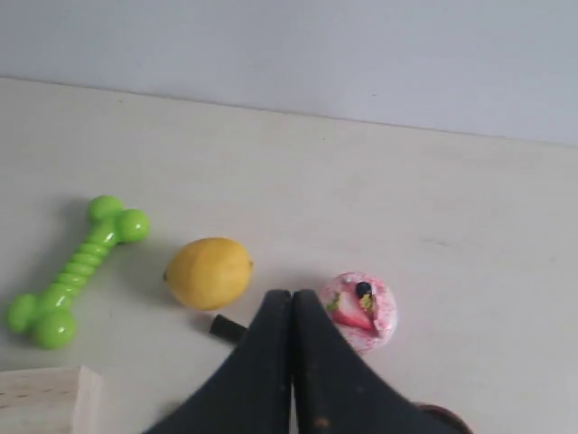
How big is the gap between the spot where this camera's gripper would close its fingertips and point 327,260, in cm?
31.2

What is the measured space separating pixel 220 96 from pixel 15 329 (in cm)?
29.3

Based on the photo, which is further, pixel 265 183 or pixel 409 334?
pixel 265 183

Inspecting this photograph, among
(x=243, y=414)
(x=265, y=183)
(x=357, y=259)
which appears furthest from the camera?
(x=265, y=183)

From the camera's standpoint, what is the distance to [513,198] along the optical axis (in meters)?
0.482

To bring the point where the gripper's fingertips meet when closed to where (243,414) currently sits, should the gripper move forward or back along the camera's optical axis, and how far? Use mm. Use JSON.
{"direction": "back", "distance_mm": 56}

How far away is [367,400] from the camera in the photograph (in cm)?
7.0

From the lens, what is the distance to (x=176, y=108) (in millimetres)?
495

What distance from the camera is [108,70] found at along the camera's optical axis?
473mm

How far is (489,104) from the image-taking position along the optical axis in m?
0.473

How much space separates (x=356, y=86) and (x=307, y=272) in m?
0.199

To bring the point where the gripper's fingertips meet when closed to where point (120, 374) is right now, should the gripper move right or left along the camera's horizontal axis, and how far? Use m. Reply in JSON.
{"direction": "left", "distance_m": 0.137}

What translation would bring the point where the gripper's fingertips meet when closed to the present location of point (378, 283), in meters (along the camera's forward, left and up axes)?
(0.262, -0.077, -0.038)

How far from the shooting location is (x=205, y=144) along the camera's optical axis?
477mm

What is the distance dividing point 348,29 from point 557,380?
14.27 inches

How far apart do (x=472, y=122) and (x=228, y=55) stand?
27.8 centimetres

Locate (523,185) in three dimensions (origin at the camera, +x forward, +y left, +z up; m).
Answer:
(0.491, -0.258, 0.015)

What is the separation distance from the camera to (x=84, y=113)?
47.9 centimetres

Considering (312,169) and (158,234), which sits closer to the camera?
(158,234)

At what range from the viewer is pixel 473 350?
40.2 cm

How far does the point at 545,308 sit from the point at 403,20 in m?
0.299

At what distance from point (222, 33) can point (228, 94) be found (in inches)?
3.36

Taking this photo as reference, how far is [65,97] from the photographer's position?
48.7 centimetres

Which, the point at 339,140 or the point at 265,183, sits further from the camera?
the point at 339,140

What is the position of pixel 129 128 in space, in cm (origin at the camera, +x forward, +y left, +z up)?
(47.6, 16.8, 7.5)

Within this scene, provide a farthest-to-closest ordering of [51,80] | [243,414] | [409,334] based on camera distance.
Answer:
1. [51,80]
2. [409,334]
3. [243,414]

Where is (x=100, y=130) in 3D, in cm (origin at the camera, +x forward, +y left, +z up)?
(47.1, 19.6, 7.2)
